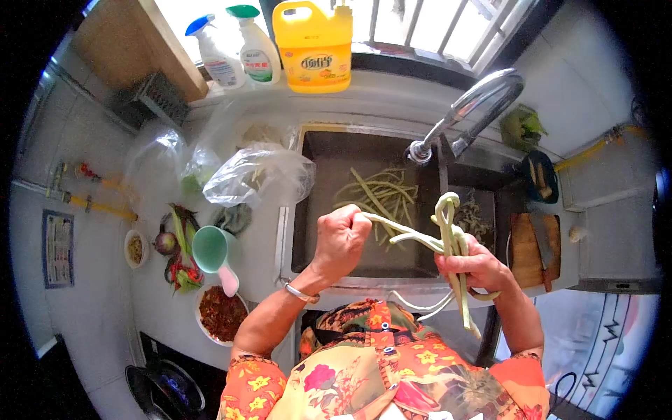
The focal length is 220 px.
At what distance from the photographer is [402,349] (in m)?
0.248

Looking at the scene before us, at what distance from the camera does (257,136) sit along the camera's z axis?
49.6 centimetres

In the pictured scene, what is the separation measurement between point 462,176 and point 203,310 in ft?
2.915

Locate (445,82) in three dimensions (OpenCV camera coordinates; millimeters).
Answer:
(286, -378, 451)

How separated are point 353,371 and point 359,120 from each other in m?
0.545

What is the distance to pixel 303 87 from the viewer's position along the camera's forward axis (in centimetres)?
41.7

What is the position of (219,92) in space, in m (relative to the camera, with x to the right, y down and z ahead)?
(-0.341, -0.361, 0.461)

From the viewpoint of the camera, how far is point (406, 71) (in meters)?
0.460

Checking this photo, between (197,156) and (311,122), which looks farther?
(311,122)

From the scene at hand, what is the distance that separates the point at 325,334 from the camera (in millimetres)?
373

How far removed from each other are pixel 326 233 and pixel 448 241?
157 millimetres

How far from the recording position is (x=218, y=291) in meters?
0.456

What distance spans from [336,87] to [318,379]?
0.529 metres

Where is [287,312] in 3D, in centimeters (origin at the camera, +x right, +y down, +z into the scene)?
(-7.3, 12.7, 27.5)

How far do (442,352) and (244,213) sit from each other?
48.5 centimetres

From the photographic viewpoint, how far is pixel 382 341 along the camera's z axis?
28.0cm

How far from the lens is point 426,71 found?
1.488ft

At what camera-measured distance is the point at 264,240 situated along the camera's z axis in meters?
0.510

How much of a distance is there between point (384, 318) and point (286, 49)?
545 mm
